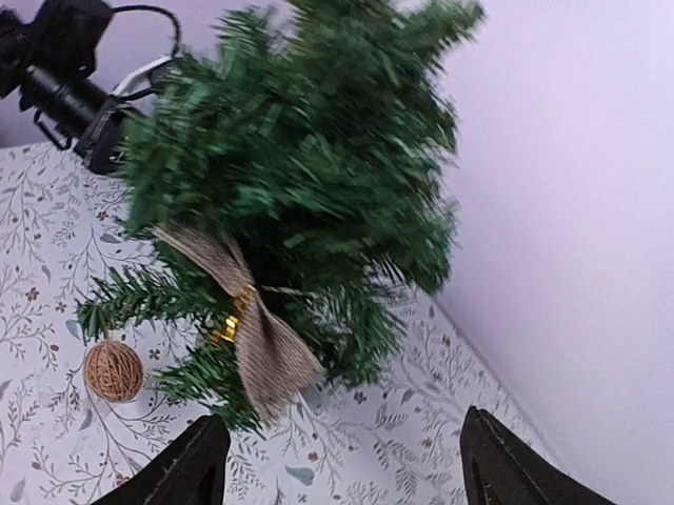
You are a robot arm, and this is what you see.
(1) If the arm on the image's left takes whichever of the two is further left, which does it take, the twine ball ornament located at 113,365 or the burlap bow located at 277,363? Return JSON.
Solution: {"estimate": "the twine ball ornament"}
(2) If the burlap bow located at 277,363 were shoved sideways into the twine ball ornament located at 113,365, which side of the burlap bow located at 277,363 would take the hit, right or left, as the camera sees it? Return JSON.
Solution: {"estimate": "left"}
